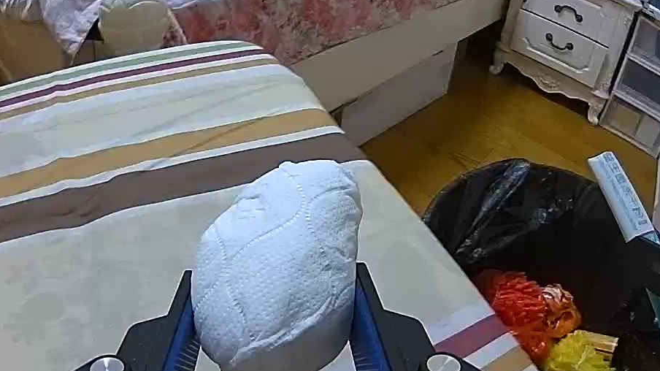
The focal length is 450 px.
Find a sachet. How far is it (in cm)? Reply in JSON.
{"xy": [622, 196], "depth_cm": 15.8}
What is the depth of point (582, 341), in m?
0.321
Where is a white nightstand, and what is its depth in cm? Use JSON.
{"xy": [567, 25], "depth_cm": 141.8}
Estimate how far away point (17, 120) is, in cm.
29.5
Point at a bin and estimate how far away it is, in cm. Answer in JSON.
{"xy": [509, 207], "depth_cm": 37.2}
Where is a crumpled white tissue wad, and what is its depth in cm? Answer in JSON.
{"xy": [279, 277], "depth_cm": 9.9}
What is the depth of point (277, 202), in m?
0.112
